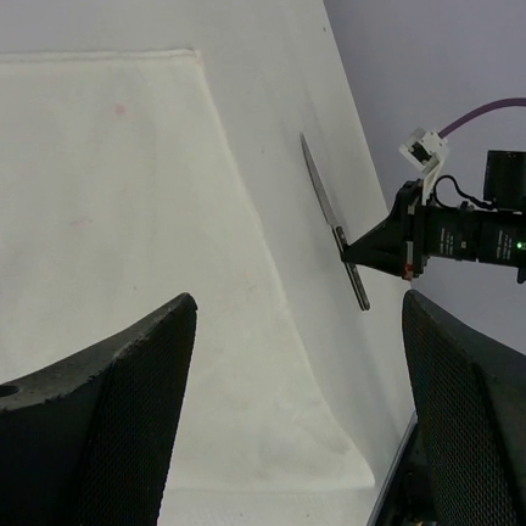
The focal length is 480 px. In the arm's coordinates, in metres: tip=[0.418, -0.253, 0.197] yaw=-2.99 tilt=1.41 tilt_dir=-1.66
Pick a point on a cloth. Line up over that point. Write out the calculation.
Cloth: at (74, 194)
Where the gripper would land: (6, 360)
Error right in the image: about 0.016 m
Error up in the image: about 0.106 m
Image right, in the arm's axes = (cos(yaw), sin(yaw)) = (cos(-2.99), sin(-2.99)) = (-0.989, -0.151)
Image up, in the arm's axes = (-sin(yaw), cos(yaw)) = (0.151, -0.989)
Move = error right * image right + error up * image up = 0.016 * (-0.989, -0.151) + 0.106 * (0.151, -0.989) = (0.000, -0.107) m
Goal = tip + move = (0.418, -0.253) + (0.000, -0.107) = (0.418, -0.360) m
Length of the move = sqrt(0.000^2 + (-0.107)^2) = 0.107 m
Lined up already (within 0.02 m)? 0.107 >= 0.02, so no
